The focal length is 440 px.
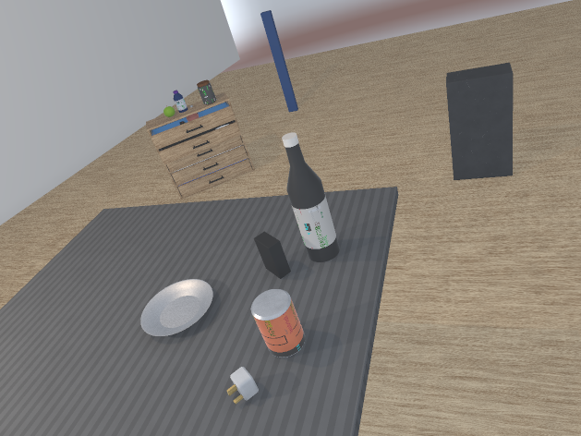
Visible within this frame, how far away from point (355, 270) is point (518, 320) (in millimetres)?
896

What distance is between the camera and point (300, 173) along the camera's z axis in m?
0.883

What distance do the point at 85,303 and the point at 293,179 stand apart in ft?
2.124

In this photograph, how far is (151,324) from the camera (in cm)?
95.8

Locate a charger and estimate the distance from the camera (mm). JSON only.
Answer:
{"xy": [242, 384], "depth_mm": 729}

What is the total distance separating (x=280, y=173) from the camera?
9.500ft

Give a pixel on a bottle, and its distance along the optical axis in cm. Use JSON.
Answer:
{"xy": [309, 205], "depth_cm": 90.6}

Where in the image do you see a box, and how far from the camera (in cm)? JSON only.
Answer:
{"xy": [272, 254], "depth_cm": 94.6}

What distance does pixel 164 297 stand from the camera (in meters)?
1.024

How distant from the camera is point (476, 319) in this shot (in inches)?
61.38

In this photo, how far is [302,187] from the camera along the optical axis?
2.912ft

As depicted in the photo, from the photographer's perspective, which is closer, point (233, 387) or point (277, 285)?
point (233, 387)

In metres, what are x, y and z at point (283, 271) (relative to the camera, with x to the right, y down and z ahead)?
(-0.017, 0.119, 0.979)

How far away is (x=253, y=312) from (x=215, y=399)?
169mm

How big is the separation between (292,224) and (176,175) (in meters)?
1.908

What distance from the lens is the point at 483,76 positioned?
76.78 inches

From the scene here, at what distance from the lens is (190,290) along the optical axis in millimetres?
1025

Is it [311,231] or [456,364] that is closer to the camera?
[311,231]

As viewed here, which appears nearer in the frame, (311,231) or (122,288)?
(311,231)

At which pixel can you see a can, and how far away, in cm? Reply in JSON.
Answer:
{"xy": [278, 322], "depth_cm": 74.9}

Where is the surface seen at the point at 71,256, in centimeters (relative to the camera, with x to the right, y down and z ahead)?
(-67.2, 11.8, 133.7)
